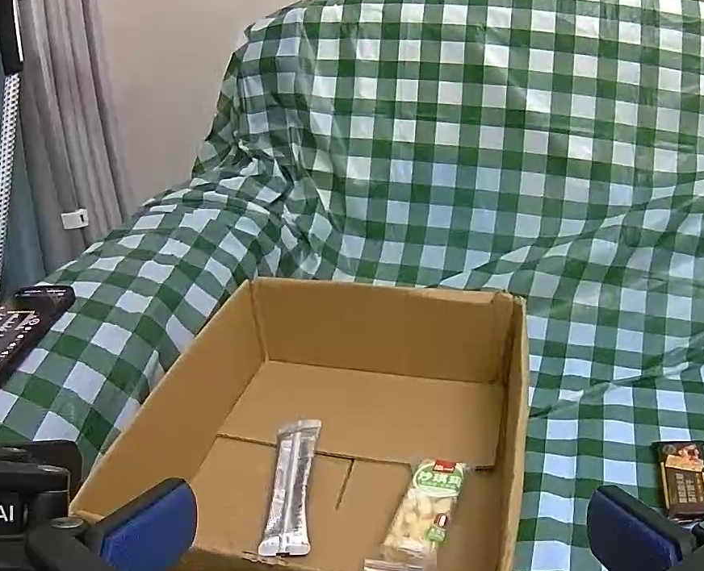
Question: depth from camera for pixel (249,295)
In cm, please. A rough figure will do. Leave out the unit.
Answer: 62

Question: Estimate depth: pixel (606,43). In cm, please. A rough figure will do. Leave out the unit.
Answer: 72

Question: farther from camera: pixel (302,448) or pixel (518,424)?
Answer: pixel (302,448)

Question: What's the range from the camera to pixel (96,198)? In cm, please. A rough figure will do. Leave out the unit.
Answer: 110

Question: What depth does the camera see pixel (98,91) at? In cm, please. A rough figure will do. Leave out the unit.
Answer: 110

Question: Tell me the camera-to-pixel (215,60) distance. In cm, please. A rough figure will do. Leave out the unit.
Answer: 105

